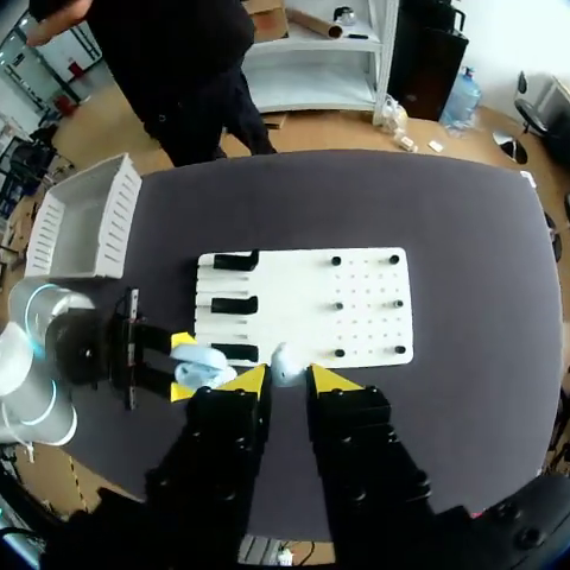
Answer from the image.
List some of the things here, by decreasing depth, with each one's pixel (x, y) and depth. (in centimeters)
white metal shelf: [284, 88], 123.9 cm
blue water jug: [458, 113], 111.3 cm
black plastic clip: [221, 261], 32.4 cm
white pegboard: [334, 308], 32.1 cm
black plastic clip: [219, 304], 31.0 cm
black plastic clip: [249, 353], 28.7 cm

